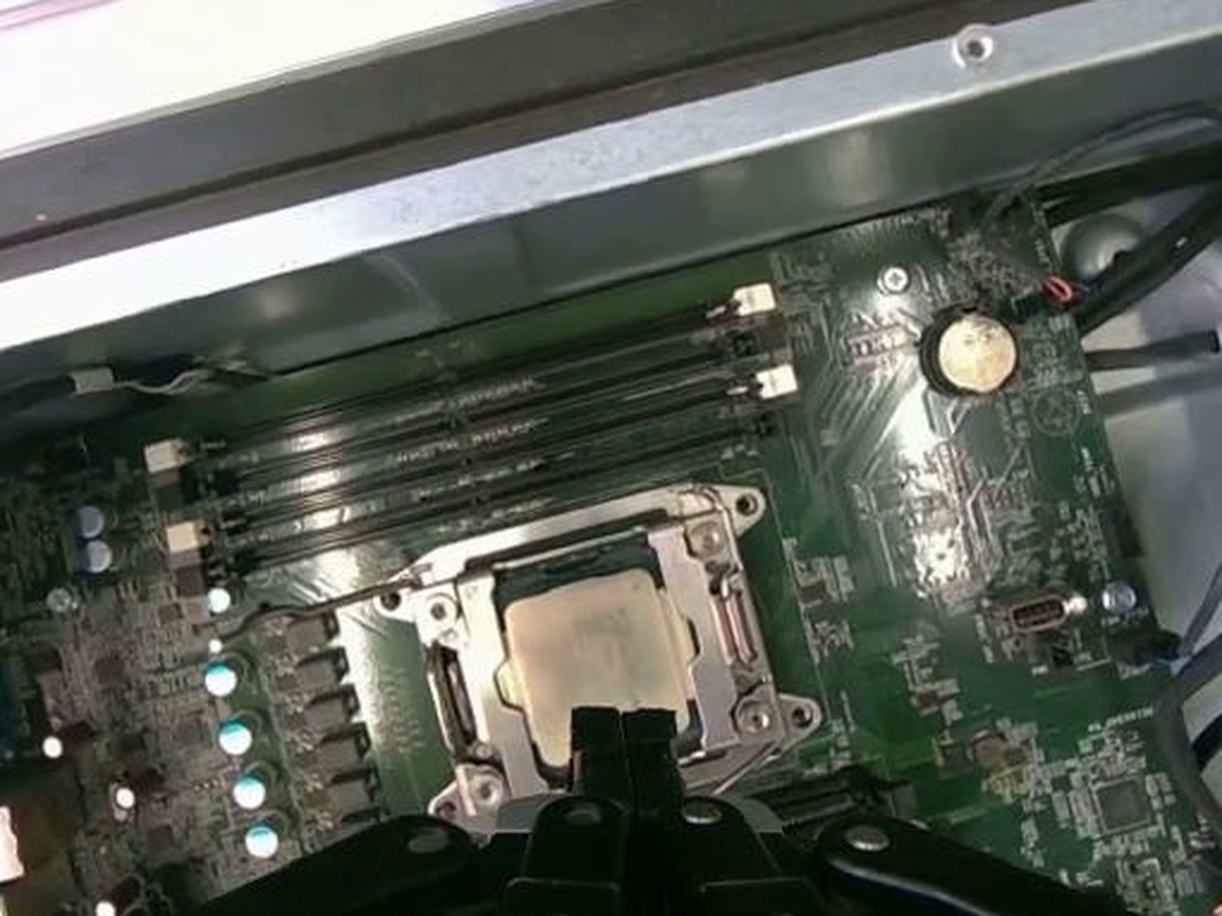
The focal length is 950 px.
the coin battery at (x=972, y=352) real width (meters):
0.025
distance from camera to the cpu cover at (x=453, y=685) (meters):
0.238
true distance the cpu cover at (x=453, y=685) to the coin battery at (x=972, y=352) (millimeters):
156
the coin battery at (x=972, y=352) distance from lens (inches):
9.4
